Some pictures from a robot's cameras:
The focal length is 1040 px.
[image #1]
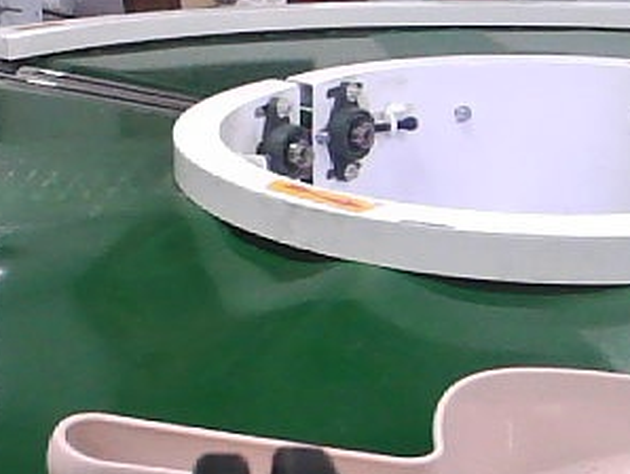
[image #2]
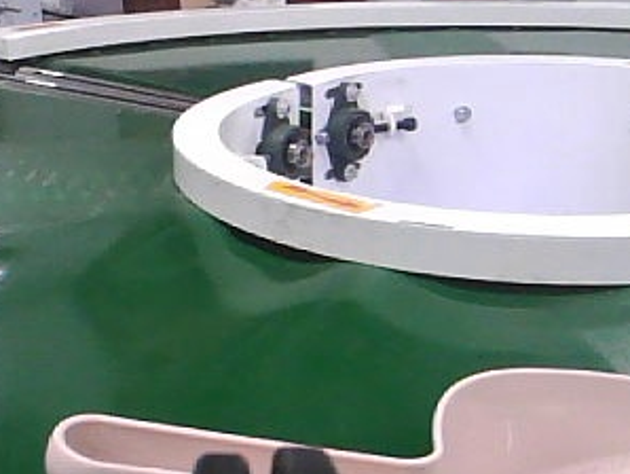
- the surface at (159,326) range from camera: 59 centimetres
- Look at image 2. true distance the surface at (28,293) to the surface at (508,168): 69 centimetres
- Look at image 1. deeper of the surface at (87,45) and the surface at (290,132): The surface at (87,45)
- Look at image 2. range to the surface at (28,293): 64 centimetres
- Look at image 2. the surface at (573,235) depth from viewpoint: 63 centimetres
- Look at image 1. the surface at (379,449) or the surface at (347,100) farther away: The surface at (347,100)
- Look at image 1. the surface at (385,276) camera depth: 66 centimetres
